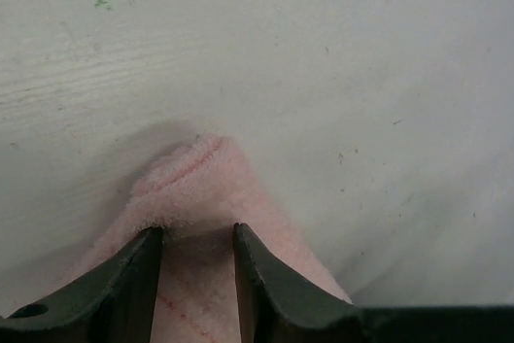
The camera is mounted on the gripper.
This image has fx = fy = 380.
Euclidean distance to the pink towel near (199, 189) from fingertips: 1.6 centimetres.
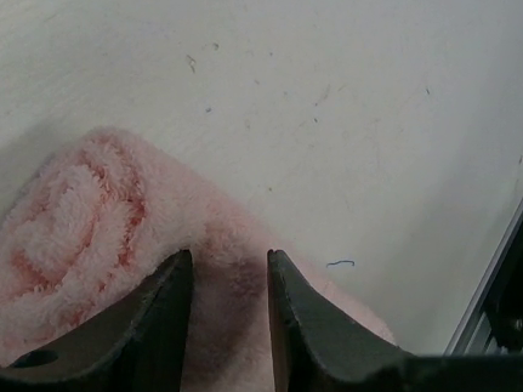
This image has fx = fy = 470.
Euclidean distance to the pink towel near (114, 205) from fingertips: 3.8 centimetres.
